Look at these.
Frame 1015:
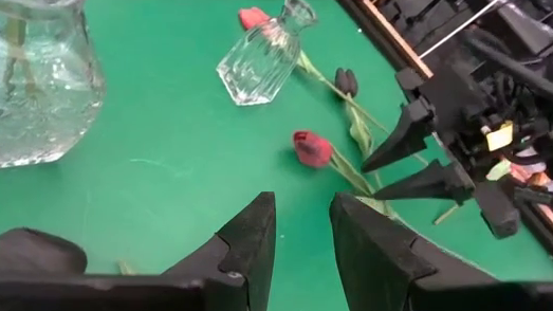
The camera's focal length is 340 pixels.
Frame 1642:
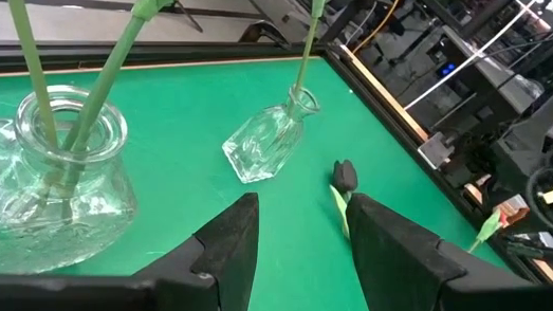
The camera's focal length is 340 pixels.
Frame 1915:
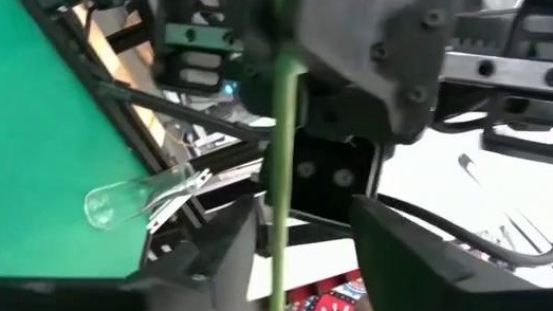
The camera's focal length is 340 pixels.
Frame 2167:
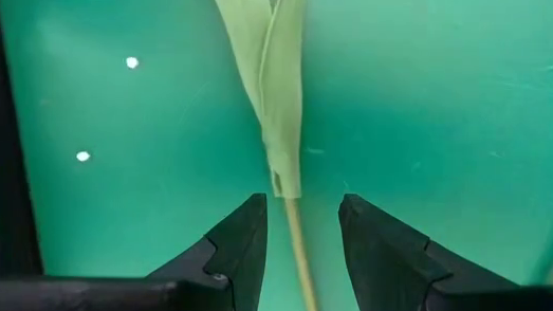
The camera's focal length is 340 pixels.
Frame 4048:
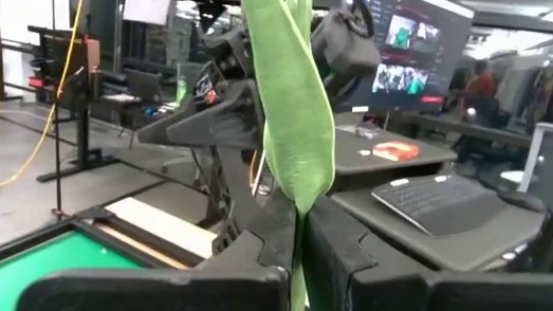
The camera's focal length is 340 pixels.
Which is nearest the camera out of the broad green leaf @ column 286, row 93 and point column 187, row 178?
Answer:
the broad green leaf @ column 286, row 93
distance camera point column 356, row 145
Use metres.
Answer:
1.055 m
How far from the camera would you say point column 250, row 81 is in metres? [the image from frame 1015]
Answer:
0.354 m
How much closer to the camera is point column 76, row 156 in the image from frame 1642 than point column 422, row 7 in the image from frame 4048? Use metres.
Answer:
0.820 m
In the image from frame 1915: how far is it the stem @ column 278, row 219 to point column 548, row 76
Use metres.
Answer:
0.110 m
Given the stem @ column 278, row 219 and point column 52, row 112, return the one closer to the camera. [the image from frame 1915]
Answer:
the stem @ column 278, row 219
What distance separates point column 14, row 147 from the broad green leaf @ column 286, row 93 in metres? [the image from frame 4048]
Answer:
3.776 m
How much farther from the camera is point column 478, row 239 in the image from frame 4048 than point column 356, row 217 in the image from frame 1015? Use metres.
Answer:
0.670 m
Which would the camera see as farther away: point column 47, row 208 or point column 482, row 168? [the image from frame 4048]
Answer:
point column 482, row 168
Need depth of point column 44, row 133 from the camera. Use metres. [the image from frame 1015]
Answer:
0.179 m
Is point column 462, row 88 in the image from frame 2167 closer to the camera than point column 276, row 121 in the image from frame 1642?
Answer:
yes
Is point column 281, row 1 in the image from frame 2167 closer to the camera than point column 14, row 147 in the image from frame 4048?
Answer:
yes
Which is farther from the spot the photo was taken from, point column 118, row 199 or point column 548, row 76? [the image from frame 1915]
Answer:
point column 118, row 199
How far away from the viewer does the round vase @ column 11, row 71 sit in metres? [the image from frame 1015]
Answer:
0.142 m
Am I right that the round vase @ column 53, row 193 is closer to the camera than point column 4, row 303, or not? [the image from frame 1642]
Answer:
no
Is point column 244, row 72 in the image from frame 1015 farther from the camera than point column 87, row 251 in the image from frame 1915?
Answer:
no
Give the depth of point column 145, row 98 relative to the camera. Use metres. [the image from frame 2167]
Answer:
0.127 m
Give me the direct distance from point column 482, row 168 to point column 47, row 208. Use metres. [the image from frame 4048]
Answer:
3.325 m
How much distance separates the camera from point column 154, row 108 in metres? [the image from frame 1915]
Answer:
0.577 m
